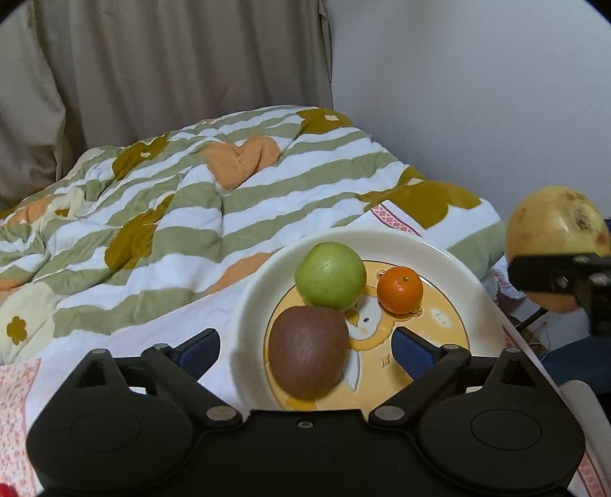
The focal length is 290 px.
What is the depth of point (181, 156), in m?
0.772
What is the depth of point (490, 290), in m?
0.544
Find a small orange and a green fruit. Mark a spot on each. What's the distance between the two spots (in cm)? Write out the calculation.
Small orange: pixel (400, 285), depth ≈ 20.8 cm
Green fruit: pixel (332, 275), depth ≈ 19.7 cm
Gap across the image ≈ 5.4 cm
Depth gap = 20.8 - 19.7 = 1.1 cm
Straight-line distance = sqrt(gap across the image^2 + depth gap^2) = sqrt(5.4^2 + 1.1^2) = 5.5 cm
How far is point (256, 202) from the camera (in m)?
0.644
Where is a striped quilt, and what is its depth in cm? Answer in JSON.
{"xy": [149, 226], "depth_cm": 54.1}
